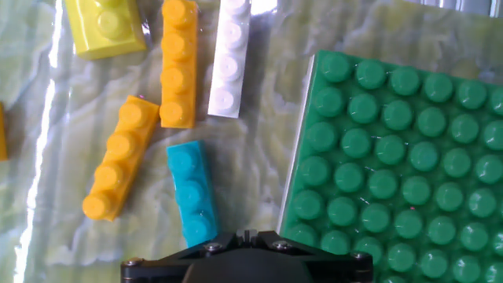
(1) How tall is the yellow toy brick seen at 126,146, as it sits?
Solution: ~0.040 m
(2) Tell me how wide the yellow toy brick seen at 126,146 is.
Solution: ~0.033 m
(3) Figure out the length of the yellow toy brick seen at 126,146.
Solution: ~0.123 m
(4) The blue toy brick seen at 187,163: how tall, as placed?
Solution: ~0.059 m
